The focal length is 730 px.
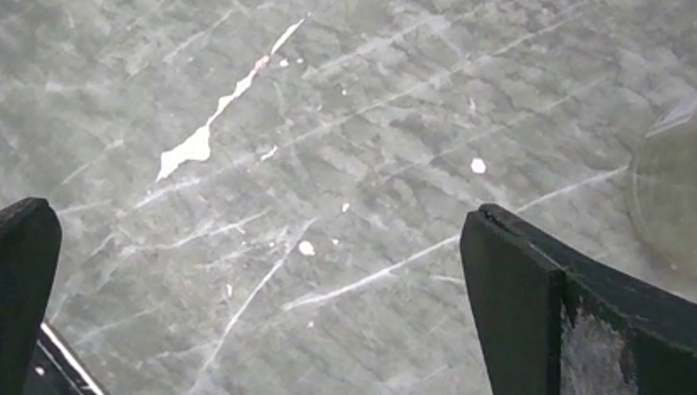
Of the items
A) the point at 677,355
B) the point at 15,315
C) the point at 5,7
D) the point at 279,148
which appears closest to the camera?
the point at 677,355

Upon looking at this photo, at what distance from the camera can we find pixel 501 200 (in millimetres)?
361

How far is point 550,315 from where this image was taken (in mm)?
105

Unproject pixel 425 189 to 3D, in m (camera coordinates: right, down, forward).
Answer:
(0.037, -0.005, 0.366)

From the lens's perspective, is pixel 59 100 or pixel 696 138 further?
pixel 59 100

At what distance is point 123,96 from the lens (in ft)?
1.289

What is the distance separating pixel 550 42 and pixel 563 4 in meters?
0.020

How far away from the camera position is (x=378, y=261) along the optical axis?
0.371 metres

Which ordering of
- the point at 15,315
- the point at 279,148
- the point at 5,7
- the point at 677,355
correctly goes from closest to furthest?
the point at 677,355
the point at 15,315
the point at 279,148
the point at 5,7

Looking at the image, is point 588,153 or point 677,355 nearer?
point 677,355

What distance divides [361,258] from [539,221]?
88mm

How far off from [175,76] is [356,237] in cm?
13.1

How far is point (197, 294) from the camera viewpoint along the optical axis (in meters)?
0.387

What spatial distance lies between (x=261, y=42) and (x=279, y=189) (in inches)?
3.07

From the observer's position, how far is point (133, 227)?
1.287ft

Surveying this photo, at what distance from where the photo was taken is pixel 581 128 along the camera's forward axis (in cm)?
35.4

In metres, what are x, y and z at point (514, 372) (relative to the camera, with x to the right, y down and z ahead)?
(0.026, 0.027, 0.122)

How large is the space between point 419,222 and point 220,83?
0.417 feet

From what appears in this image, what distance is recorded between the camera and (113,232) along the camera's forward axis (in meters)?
0.394

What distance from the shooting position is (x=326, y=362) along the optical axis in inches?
14.78

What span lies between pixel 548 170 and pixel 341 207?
102 mm

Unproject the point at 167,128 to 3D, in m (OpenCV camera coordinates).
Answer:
(-0.099, -0.038, 0.389)
